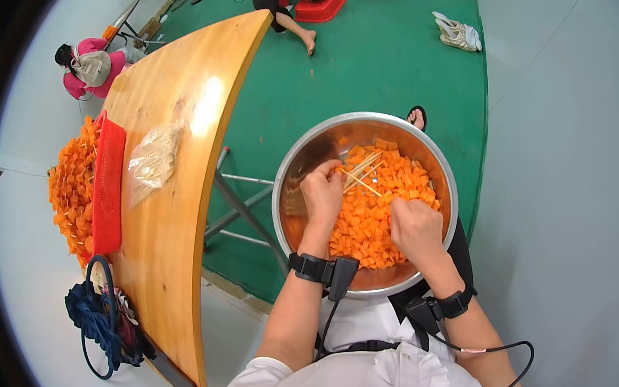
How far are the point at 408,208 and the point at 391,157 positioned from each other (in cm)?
13.2

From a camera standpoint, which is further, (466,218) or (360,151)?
(466,218)

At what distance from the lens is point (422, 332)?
0.923 ft

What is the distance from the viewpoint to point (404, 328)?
29.2 centimetres

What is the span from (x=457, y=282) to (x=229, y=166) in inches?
44.32

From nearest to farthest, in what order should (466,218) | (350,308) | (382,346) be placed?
(382,346) < (350,308) < (466,218)

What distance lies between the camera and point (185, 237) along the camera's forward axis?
290 mm

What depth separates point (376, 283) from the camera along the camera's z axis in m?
0.408

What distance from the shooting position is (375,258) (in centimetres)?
38.7

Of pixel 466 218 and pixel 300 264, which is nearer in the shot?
pixel 300 264

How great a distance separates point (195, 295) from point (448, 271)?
1.208ft

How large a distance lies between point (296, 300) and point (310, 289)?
2.7 centimetres

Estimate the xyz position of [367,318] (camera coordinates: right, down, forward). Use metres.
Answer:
(0.087, 0.198, 0.318)

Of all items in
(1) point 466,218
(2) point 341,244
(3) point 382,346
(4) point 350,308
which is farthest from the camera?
(1) point 466,218

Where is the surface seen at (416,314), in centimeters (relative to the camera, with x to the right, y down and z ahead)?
(15.3, 18.0, 27.8)

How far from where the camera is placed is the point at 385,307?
329mm

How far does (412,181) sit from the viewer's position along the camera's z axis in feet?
1.197

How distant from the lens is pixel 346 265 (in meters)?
0.313

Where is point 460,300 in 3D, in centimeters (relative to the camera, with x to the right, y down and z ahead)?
(20.7, 15.1, 24.5)

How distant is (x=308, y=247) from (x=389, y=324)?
7.03 inches

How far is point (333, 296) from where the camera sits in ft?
1.035

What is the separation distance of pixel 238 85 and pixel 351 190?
0.268m
